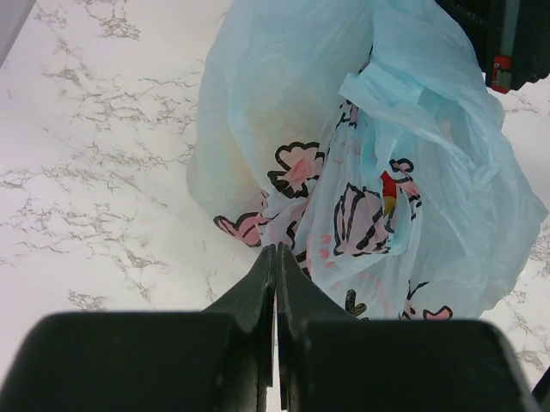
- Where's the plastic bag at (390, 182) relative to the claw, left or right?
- Right
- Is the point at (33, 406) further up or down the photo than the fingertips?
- Down
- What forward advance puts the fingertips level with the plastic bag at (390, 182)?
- Roughly 28mm
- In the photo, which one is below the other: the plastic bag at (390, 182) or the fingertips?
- The fingertips
